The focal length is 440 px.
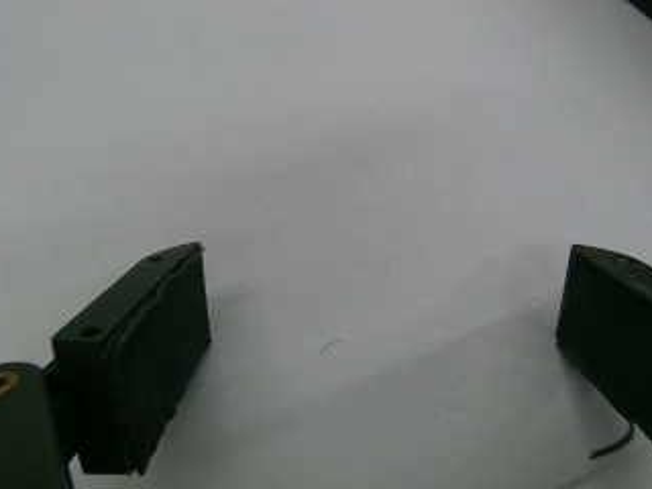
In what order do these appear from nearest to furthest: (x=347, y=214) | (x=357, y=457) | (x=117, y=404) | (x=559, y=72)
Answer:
(x=117, y=404) → (x=357, y=457) → (x=347, y=214) → (x=559, y=72)

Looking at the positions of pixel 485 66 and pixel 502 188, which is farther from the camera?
pixel 485 66

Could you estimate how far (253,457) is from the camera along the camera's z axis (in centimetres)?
9.0

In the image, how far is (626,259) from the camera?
0.077 metres

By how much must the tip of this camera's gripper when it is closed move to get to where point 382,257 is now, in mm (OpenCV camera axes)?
(-1, -3, -3)

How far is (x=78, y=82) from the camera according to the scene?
0.461 feet

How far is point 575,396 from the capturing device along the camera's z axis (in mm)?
92

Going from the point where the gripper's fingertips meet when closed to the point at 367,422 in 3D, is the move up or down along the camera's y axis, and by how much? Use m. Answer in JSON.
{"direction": "down", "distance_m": 0.031}

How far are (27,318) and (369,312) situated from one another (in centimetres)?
8.0

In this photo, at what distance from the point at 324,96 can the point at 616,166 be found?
8.6cm

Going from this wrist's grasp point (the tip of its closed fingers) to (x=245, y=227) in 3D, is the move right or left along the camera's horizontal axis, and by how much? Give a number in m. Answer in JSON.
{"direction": "left", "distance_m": 0.036}

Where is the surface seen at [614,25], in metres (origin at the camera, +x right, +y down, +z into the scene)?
(0.098, -0.075, 0.145)

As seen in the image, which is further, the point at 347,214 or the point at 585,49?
the point at 585,49

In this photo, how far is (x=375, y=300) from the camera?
0.341 ft

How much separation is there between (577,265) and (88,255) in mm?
112

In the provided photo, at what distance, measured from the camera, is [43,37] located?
5.94 inches

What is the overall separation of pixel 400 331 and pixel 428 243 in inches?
0.95

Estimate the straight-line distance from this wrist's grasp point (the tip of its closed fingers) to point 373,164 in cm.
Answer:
3.1

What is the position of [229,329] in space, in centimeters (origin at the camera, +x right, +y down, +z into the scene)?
(-2.2, 1.9, 10.3)

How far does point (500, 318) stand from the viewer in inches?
3.97

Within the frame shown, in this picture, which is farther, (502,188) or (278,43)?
(278,43)

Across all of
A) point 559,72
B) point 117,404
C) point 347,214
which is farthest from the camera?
point 559,72

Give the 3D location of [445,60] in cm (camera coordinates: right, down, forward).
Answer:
(3.8, -5.9, 14.0)

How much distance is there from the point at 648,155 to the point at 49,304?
0.162 meters

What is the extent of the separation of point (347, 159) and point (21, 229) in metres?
0.088

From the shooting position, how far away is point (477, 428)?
3.56 inches

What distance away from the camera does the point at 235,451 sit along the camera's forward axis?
0.297ft
